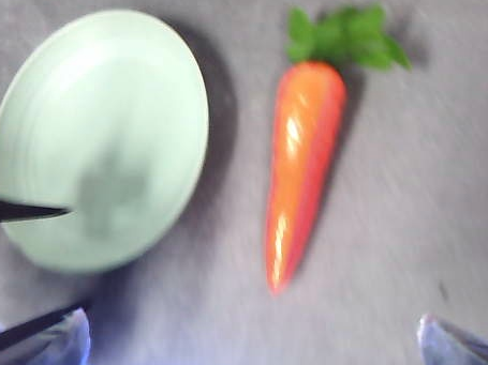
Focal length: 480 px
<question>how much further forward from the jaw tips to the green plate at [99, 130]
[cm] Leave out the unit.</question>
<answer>28.2</answer>
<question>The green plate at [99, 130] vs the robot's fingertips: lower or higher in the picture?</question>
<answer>higher</answer>
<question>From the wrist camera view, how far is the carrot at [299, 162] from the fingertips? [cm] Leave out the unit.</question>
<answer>17.7</answer>
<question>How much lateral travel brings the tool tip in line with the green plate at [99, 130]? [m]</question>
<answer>left by 0.127</answer>
